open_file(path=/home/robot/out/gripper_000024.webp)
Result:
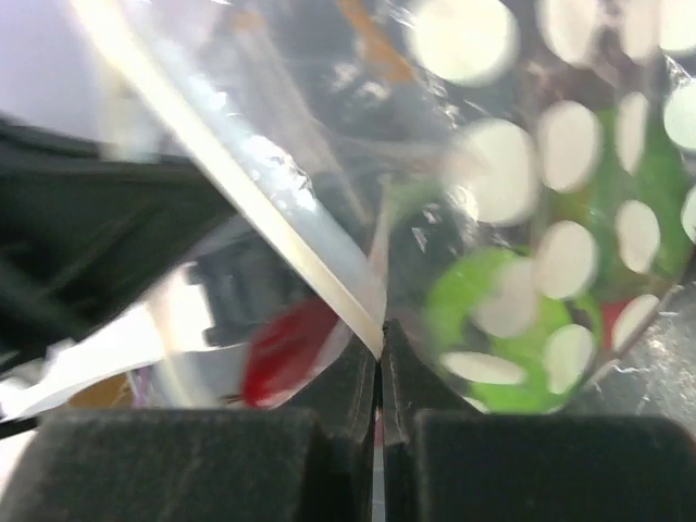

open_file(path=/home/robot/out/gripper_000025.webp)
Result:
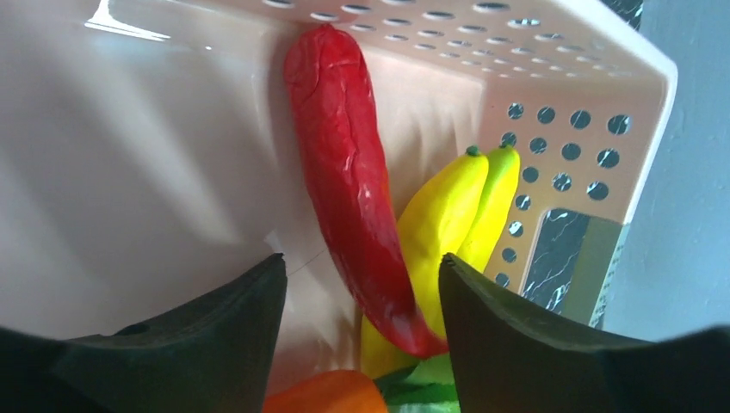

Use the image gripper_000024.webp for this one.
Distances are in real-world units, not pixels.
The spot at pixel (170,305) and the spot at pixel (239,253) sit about 6.4 cm from each other.
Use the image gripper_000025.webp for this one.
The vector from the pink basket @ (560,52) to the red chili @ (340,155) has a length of 7.9 cm.
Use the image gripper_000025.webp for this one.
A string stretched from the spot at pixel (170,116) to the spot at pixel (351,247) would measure 6.9 cm.
